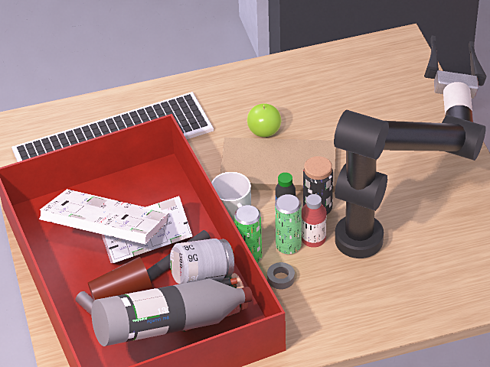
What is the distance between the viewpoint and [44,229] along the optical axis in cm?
306.9

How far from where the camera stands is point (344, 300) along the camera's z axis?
291.7 cm

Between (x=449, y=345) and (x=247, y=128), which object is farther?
(x=449, y=345)

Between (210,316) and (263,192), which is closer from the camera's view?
(210,316)

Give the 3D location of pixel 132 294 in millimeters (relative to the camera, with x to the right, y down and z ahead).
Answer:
(-209, 208, 2702)

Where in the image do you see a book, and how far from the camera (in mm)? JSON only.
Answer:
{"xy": [104, 216], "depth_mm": 2908}

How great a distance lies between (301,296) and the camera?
2928mm

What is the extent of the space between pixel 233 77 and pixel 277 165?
0.325 metres

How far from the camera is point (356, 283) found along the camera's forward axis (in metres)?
2.947

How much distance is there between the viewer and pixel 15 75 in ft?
15.746

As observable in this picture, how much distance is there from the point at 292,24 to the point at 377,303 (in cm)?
142.0

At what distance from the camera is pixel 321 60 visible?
11.202 feet

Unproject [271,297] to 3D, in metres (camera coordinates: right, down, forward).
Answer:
(0.051, 0.221, 2.792)

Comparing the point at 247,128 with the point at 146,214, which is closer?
the point at 146,214

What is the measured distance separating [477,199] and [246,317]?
1.909 ft

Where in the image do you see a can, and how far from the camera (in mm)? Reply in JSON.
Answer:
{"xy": [250, 228], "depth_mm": 2902}

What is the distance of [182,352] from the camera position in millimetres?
2702

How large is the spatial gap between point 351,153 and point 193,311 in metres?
0.431

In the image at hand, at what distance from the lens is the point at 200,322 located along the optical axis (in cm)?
274.0
